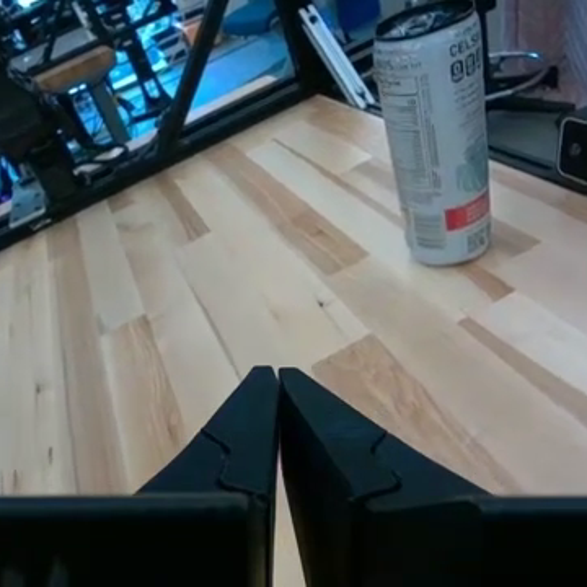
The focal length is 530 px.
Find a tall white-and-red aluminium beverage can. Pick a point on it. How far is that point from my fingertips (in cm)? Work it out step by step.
Where the fingertips would meet: pixel (273, 391), depth ≈ 11.0 cm
Tall white-and-red aluminium beverage can: pixel (434, 134), depth ≈ 30.0 cm
Forward = object depth − fingertip depth = 30.0 − 11.0 = 19.0 cm
Right of the fingertips ≈ 11.0 cm
Down from the fingertips ≈ -11.3 cm
Straight-line distance = √(forward² + right² + down²) = √(19.0² + 11.0² + (-11.3)²) = 24.7 cm
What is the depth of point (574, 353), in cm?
27.7
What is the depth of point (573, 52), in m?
1.825
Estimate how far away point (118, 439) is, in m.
0.341
